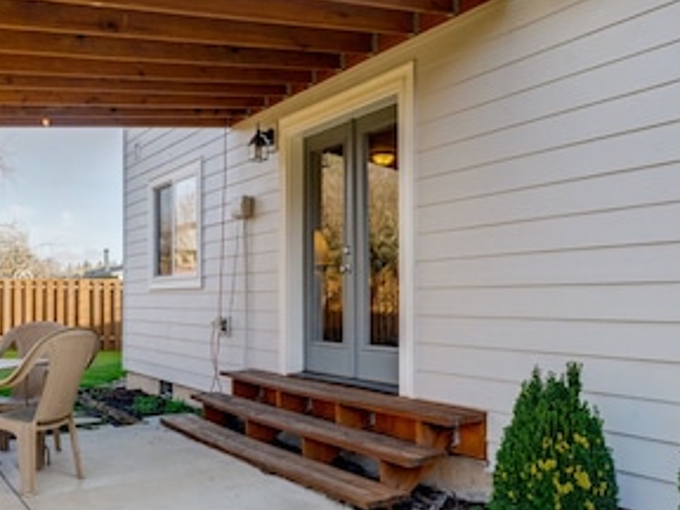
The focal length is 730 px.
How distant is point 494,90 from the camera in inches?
166

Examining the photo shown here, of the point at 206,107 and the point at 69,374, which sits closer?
the point at 69,374

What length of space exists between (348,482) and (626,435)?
1.59 metres

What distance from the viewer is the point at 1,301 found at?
1267cm

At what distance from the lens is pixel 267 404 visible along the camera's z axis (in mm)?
5758

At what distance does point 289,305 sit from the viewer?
6.10m

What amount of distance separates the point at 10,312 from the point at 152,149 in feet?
17.8

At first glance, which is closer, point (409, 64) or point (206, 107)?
point (409, 64)

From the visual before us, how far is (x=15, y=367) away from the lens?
16.3 ft

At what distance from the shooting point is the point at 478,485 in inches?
163

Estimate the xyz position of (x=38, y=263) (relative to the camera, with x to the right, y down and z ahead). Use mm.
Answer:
(-8756, 317, 21432)

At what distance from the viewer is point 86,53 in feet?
15.5

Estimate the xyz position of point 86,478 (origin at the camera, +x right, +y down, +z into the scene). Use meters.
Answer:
(-1.64, 1.45, 4.60)

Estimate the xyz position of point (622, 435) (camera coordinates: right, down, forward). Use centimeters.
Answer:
(134, 86, 338)

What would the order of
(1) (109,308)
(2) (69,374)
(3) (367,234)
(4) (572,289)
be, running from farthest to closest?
1. (1) (109,308)
2. (3) (367,234)
3. (2) (69,374)
4. (4) (572,289)

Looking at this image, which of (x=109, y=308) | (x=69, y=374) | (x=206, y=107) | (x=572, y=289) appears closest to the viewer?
(x=572, y=289)

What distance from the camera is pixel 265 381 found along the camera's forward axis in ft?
18.8

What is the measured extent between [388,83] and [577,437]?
2.89 metres

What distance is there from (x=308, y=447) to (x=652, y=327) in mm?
2410

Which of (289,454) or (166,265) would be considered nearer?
(289,454)

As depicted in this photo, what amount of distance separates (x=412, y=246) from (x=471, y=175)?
2.07ft

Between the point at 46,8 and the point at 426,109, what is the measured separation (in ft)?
7.45

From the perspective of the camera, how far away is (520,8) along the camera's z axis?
4.11m
